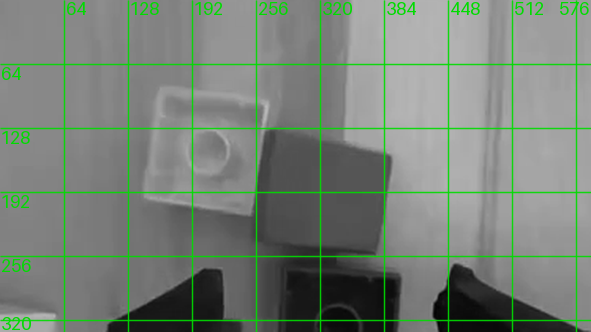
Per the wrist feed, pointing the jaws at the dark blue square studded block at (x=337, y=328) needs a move down.
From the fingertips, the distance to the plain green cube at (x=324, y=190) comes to 32 millimetres.
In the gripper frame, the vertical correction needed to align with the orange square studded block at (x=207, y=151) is 19 millimetres up.
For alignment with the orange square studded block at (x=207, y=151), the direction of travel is left.
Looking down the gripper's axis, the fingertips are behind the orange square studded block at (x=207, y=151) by 41 millimetres.
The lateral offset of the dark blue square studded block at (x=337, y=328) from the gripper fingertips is 3 millimetres right.
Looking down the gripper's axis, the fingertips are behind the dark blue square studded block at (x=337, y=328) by 20 millimetres.
